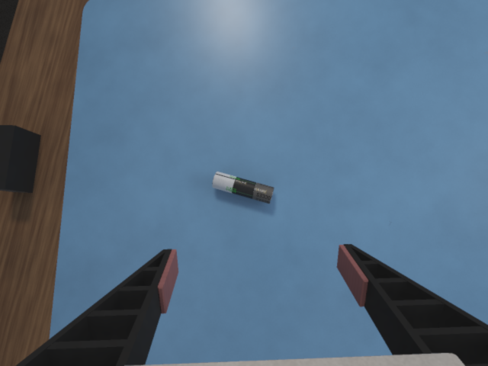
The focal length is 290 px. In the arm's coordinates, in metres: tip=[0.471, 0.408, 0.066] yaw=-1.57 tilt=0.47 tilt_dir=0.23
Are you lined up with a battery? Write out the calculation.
Battery: at (243, 187)
Where the gripper would land: (263, 242)
Offset right in the image ~ -0.015 m
Offset up in the image ~ 0.046 m
Image right, in the arm's axes = (cos(yaw), sin(yaw)) = (cos(-1.57), sin(-1.57)) = (0.001, -1.000)
Image up, in the arm's axes = (-sin(yaw), cos(yaw)) = (1.000, 0.001)
Move = offset right * image right + offset up * image up = -0.015 * (0.001, -1.000) + 0.046 * (1.000, 0.001) = (0.046, 0.015) m
Goal = tip + move = (0.471, 0.408) + (0.046, 0.015) = (0.517, 0.423) m
Length of the move = sqrt(0.046**2 + 0.015**2) = 0.048 m
Lined up (within 0.02 m)? 0.048 >= 0.02, so no
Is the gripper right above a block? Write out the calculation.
Block: at (17, 159)
Where the gripper would land: (263, 242)
Offset right in the image ~ -0.210 m
Offset up in the image ~ 0.078 m
Image right, in the arm's axes = (cos(yaw), sin(yaw)) = (cos(-1.57), sin(-1.57)) = (0.001, -1.000)
Image up, in the arm's axes = (-sin(yaw), cos(yaw)) = (1.000, 0.001)
Move = offset right * image right + offset up * image up = -0.210 * (0.001, -1.000) + 0.078 * (1.000, 0.001) = (0.078, 0.210) m
Goal = tip + move = (0.471, 0.408) + (0.078, 0.210) = (0.549, 0.618) m
Length of the move = sqrt(0.078**2 + 0.210**2) = 0.224 m
Lined up (within 0.02 m)? 0.224 >= 0.02, so no
